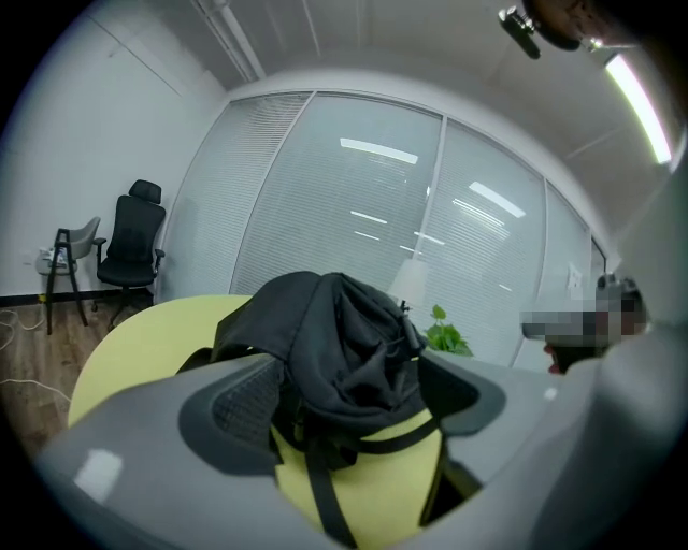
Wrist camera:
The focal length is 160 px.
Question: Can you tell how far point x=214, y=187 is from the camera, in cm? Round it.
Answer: about 102 cm

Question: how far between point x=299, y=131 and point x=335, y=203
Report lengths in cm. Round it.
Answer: about 71 cm

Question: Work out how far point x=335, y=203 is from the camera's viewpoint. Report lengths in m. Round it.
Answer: about 0.94 m

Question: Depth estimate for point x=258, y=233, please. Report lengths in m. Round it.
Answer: about 0.98 m

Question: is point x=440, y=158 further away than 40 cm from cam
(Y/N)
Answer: Y

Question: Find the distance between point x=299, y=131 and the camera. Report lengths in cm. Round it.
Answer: about 96 cm

